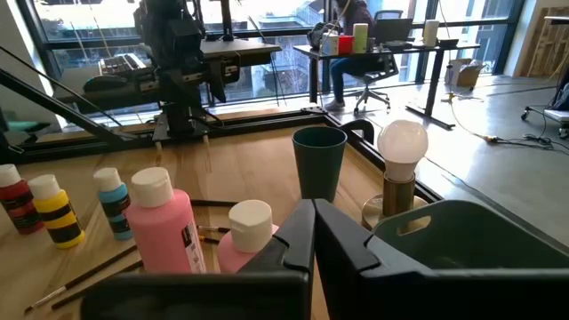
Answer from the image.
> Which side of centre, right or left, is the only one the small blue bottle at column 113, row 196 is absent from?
right
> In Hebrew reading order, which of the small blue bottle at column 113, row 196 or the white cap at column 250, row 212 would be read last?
the small blue bottle
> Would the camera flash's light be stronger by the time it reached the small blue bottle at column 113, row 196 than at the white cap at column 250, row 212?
no
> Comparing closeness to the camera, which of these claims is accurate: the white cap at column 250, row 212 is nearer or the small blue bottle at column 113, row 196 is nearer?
the white cap is nearer
